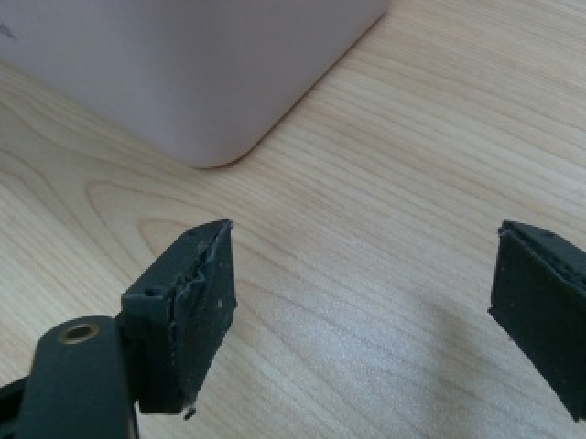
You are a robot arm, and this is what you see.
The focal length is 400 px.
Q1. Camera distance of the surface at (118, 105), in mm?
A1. 145

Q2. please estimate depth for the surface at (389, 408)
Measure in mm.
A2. 108

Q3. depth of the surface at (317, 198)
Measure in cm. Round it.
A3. 15

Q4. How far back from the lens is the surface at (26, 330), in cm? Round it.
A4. 13

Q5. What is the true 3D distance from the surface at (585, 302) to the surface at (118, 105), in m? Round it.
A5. 0.15

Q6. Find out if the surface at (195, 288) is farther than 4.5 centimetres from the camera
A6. Yes.

